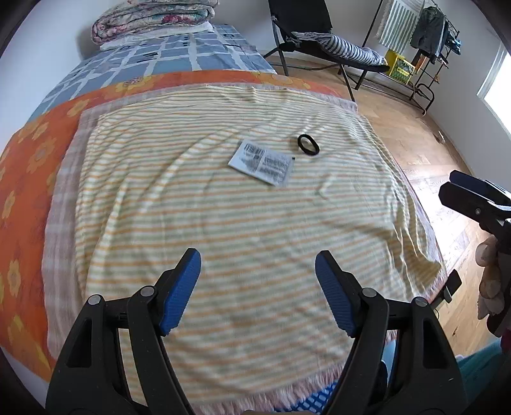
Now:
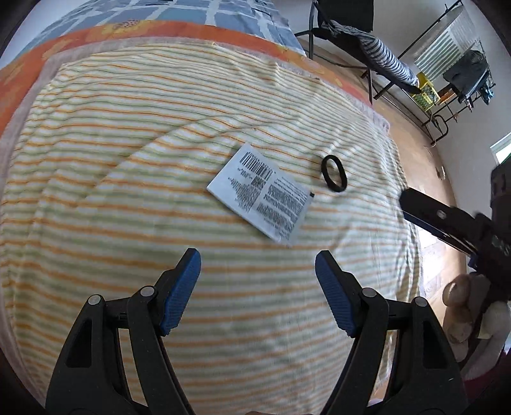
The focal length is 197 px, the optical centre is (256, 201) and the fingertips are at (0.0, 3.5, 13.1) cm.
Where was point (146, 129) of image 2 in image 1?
[183, 143]
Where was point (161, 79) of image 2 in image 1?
[181, 115]
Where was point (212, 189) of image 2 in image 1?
[231, 164]
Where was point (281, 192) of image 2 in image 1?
[272, 160]
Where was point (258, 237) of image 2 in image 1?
[264, 185]
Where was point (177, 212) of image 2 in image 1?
[214, 179]
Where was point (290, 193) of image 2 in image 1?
[279, 159]
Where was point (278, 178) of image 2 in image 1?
[269, 153]
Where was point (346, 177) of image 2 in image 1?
[318, 146]
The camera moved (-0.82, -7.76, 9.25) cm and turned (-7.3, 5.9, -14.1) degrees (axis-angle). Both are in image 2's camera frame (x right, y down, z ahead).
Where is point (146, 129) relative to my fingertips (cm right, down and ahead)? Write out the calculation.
Match in image 1: (183, 143)
Lens distortion: noticeable, but triangulation still works here
Corrected for the turn = (183, 143) rotated by (7.3, -5.9, 14.1) degrees = (176, 91)
Parallax in y = 91 - 129 = -38 px
Pixels from centre = 91 - 201 = -110 px
Depth = (focal length * move down - pixels from centre * move ahead) / parallax = (197 * (-7.76) - (-110) * 9.25) / (-38) = (-1528.72 - (-1017.5)) / (-38) = -511.22 / (-38) = 13.5 cm
Right of the camera ≈ -8.9 cm
Down from the camera ≈ -5.8 cm
Offset = (right, down, depth) - fingertips = (-8.9, -5.8, 13.5) - (0.0, 3.5, 13.1) = (-8.9, -9.3, 0.4) cm
Between the fingers? no
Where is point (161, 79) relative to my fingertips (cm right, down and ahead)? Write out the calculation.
Match in image 1: (181, 115)
Lens distortion: too large to triangulate
Estimated depth ≈ 15.7 cm
Right of the camera ≈ -9.7 cm
Down from the camera ≈ -12.5 cm
Offset = (right, down, depth) - fingertips = (-9.7, -12.5, 15.7) - (0.0, 3.5, 13.1) = (-9.7, -16.0, 2.6) cm
Between the fingers? no
